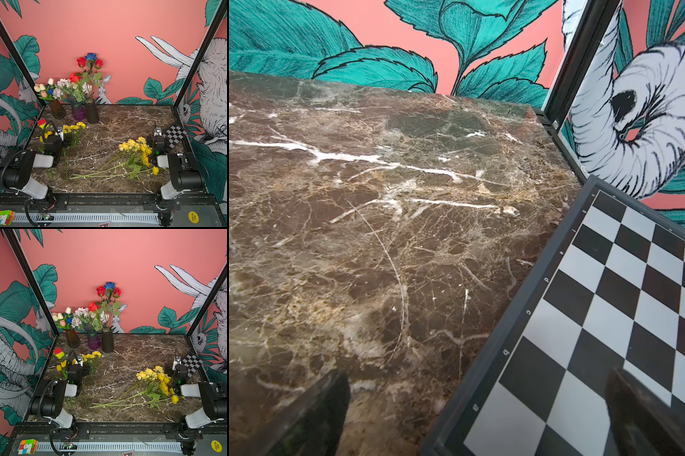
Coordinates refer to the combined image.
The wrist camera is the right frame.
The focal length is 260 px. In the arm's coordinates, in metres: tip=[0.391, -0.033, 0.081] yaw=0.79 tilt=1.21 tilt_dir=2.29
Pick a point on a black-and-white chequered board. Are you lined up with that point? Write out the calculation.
Black-and-white chequered board: pixel (627, 308)
Going straight down, the gripper lands at: (464, 400)
Gap right in the image ≈ 0.107 m
Gap up in the image ≈ 0.054 m
Image right, in the arm's axes = (cos(yaw), sin(yaw)) = (cos(0.79), sin(0.79)) = (0.704, 0.710)
Image up, in the arm's axes = (-sin(yaw), cos(yaw)) = (-0.710, 0.704)
Move = gap right × image right + gap up × image up = 0.107 × (0.704, 0.710) + 0.054 × (-0.710, 0.704) = (0.037, 0.114) m
Target = tip + move = (0.391, -0.033) + (0.037, 0.114) = (0.428, 0.081) m
Length of the move = √(0.037² + 0.114²) = 0.120 m
Lined up (within 0.02 m)? 0.120 ≥ 0.02, so no
